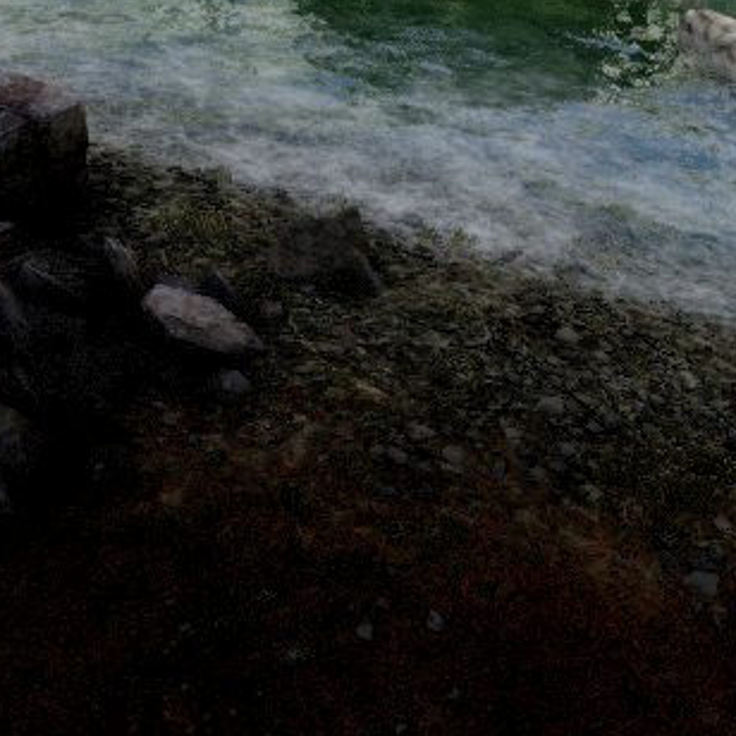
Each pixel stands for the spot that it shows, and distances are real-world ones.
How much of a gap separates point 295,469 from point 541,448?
1815 mm

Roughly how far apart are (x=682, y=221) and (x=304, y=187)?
18.9ft

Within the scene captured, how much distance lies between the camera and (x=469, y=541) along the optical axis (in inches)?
185

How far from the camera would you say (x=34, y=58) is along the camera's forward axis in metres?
13.1

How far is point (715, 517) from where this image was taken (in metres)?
5.20

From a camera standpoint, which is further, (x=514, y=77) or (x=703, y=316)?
(x=514, y=77)

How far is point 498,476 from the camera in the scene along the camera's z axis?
534 centimetres

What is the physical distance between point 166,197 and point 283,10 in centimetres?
990

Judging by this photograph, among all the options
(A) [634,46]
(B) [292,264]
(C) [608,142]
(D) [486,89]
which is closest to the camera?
(B) [292,264]

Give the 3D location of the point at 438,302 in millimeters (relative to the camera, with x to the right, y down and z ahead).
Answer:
(736, -667, 7692)

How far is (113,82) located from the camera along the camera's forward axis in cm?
1259

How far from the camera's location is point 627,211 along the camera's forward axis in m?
11.1

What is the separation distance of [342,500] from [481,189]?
681 cm

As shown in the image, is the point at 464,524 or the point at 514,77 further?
the point at 514,77

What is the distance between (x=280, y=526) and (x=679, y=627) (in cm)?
241

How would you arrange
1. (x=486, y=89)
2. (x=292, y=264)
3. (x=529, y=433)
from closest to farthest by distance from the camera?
(x=529, y=433)
(x=292, y=264)
(x=486, y=89)

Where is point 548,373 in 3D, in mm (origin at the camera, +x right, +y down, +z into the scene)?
(1636, 54, 6722)

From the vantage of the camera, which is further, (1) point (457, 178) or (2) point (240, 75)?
(2) point (240, 75)

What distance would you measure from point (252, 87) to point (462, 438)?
31.9 ft

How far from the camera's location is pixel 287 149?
11.2 metres

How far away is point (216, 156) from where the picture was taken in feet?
34.4

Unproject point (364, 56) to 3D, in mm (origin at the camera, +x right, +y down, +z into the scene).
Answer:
(-18, -6278, 15378)

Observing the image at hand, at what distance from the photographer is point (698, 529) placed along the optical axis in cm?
506
